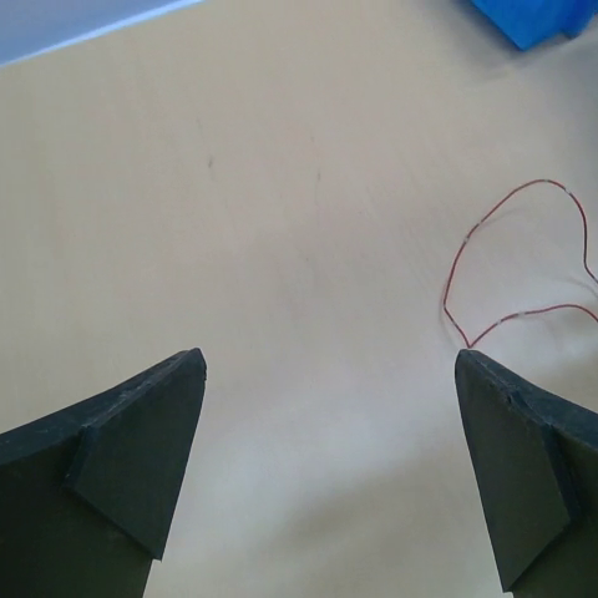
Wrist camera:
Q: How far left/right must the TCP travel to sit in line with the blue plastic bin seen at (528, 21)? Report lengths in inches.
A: Right: 5.3in.
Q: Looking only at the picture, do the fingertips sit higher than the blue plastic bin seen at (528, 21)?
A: No.
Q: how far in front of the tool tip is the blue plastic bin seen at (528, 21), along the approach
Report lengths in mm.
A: Approximately 287mm.
